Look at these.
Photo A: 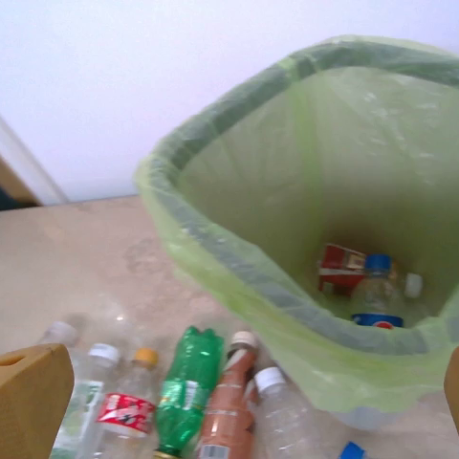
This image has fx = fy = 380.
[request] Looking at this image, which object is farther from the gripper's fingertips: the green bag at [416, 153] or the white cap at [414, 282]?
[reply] white cap
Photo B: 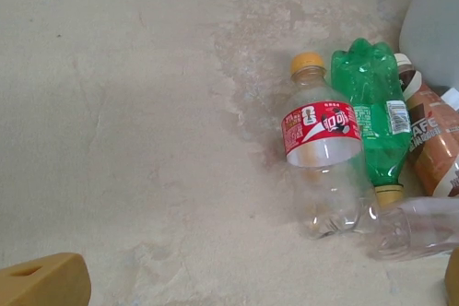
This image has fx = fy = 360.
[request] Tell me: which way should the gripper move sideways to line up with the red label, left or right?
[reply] right
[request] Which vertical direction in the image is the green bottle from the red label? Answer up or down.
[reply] up
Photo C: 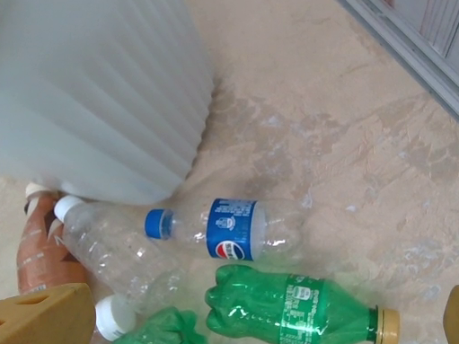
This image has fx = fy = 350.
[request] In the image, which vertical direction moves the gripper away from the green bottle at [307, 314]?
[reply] up
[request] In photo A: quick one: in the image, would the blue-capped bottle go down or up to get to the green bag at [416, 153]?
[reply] up
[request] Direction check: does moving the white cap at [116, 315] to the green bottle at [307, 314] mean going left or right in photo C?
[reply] right
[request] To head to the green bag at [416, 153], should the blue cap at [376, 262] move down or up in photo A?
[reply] up
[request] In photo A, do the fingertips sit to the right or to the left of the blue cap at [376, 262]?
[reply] left
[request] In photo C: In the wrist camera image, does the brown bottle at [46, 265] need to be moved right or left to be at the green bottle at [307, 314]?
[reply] right
